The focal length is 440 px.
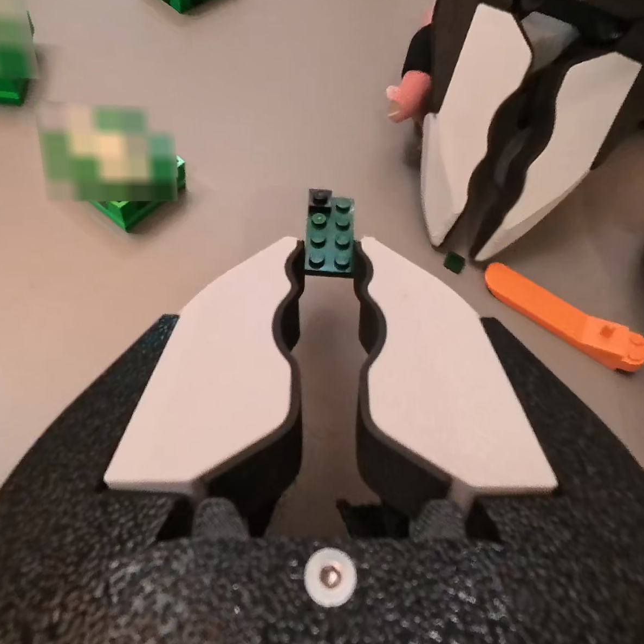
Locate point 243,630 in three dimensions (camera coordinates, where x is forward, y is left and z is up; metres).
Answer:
(0.049, 0.008, -0.031)

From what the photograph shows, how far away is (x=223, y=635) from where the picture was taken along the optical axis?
0.049m

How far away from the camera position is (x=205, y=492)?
6.7 cm

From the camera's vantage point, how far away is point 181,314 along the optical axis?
0.095 m

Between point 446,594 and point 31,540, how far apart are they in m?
0.052

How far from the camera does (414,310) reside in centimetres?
9.7

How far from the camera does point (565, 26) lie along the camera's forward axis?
0.528 feet

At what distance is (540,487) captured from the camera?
0.066 metres

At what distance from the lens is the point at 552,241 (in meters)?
0.212

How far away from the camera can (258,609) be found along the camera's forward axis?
0.051 metres

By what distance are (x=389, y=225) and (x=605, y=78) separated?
0.323 feet

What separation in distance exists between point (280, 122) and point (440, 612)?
0.664ft

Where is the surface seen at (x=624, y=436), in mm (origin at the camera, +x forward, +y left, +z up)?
(182, -122, -44)

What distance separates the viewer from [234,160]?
18.9 cm

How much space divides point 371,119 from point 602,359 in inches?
6.17

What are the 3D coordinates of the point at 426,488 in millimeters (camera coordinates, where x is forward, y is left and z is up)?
(70, -16, -24)
